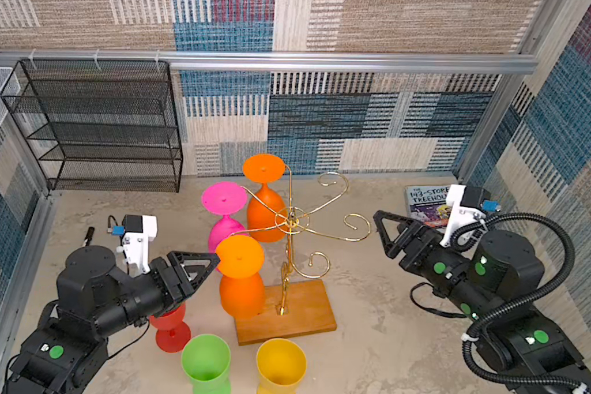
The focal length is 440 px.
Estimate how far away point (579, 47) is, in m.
0.839
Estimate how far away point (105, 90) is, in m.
1.045
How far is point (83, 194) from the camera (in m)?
1.217
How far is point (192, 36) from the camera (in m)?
0.949
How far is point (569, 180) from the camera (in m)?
0.878
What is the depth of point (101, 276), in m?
0.498
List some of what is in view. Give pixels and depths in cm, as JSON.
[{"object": "green plastic wine glass", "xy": [206, 358], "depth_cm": 79.3}, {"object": "yellow plastic wine glass", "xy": [281, 363], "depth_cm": 79.2}, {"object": "black wire shelf", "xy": [92, 126], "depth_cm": 112.5}]
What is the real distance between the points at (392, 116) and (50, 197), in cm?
95.7
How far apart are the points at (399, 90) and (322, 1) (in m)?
0.318
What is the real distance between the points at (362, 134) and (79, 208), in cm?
78.7
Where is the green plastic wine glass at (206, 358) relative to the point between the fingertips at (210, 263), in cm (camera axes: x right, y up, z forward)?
-1.5, -18.5, 12.4
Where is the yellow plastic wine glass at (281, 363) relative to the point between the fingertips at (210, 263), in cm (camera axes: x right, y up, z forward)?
12.1, -19.3, 12.3
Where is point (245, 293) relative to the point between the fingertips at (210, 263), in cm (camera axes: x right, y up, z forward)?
5.5, -5.8, 7.1
